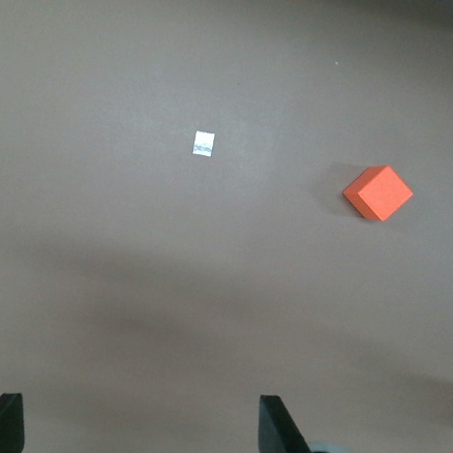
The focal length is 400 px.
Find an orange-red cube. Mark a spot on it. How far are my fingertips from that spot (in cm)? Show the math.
Where the fingertips would meet: pixel (142, 404), depth ≈ 16.4 cm
Orange-red cube: pixel (379, 191), depth ≈ 48.3 cm
Ahead = object depth − fingertip depth = 48.3 − 16.4 = 31.9 cm
Right of the fingertips ≈ 26.6 cm
Down from the fingertips ≈ -13.6 cm
Distance = √(ahead² + right² + down²) = √(31.9² + 26.6² + (-13.6)²) = 43.7 cm
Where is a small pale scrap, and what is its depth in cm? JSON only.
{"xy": [204, 140], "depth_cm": 52.4}
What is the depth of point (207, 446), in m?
0.599
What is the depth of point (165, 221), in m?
0.544
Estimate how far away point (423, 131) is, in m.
0.514
